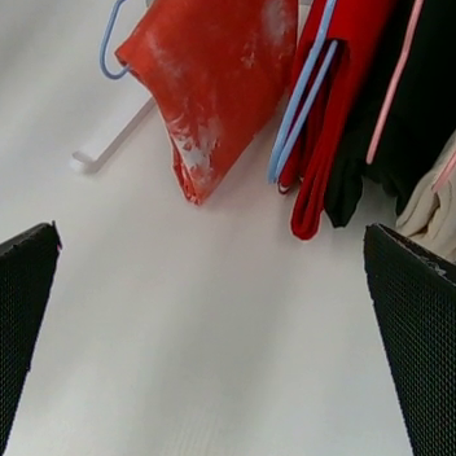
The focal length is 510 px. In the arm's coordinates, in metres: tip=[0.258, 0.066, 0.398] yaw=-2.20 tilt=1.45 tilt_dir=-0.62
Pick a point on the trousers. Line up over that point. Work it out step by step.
Trousers: pixel (220, 40)
Where the gripper would land: (261, 409)
Gap right in the image ≈ -0.014 m
Gap up in the image ≈ 0.273 m
Image right, in the arm's axes = (cos(yaw), sin(yaw)) = (cos(-2.20), sin(-2.20)) = (-0.589, -0.808)
Image up, in the arm's axes = (-sin(yaw), cos(yaw)) = (0.808, -0.589)
Move = gap right * image right + gap up * image up = -0.014 * (-0.589, -0.808) + 0.273 * (0.808, -0.589) = (0.229, -0.149) m
Target = tip + move = (0.258, 0.066) + (0.229, -0.149) = (0.487, -0.083) m
Distance to move = sqrt(0.229^2 + (-0.149)^2) = 0.273 m
Lined up before moving (within 0.02 m)? 0.273 >= 0.02, so no
